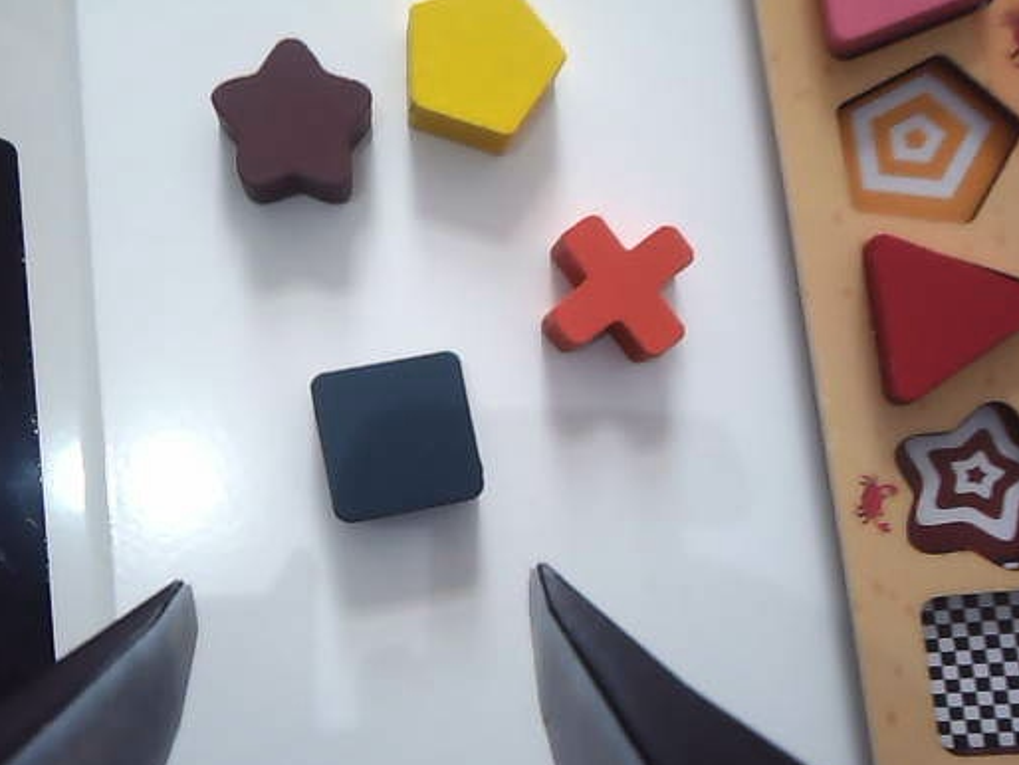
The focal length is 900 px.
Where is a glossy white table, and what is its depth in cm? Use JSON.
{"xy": [264, 760], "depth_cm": 19.8}
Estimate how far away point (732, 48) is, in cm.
21.9
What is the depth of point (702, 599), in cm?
21.0
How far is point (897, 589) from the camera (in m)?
0.202
